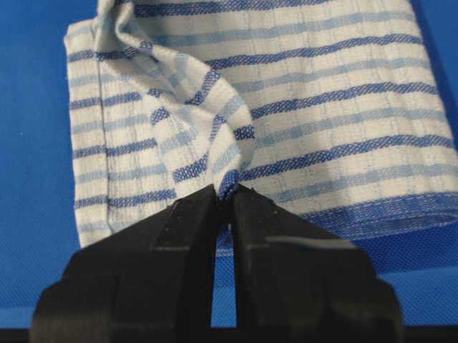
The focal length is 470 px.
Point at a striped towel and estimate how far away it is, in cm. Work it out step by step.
Pixel: (304, 101)
Opposite edges: (71, 123), (443, 114)
Size in the image = √((443 - 71)² + (123 - 114)²) = 372 px
True size ≈ 17.7 cm
Depth = focal length × true size / size in the image = 470 × 17.7 / 372 = 22.4 cm
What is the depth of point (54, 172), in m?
0.243
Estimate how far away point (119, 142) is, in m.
0.226
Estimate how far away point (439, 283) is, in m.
0.200
